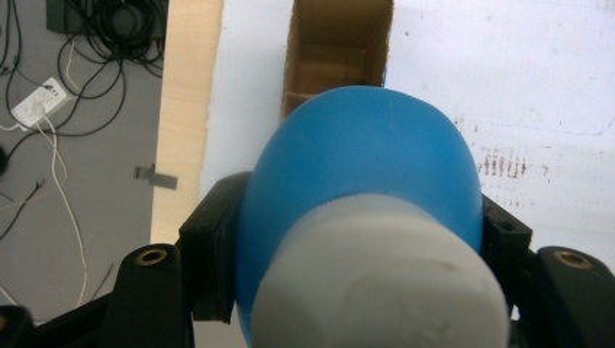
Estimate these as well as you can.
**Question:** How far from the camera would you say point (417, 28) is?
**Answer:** About 46.0 centimeters.

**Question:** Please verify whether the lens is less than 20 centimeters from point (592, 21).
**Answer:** No.

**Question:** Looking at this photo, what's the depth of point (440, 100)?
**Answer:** About 46.8 centimeters.

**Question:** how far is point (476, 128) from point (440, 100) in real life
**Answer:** About 6.9 centimeters.

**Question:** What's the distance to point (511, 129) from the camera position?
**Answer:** About 46.9 centimeters.

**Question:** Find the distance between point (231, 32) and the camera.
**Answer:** About 47.2 centimeters.

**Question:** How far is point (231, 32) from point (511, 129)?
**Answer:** About 44.5 centimeters.

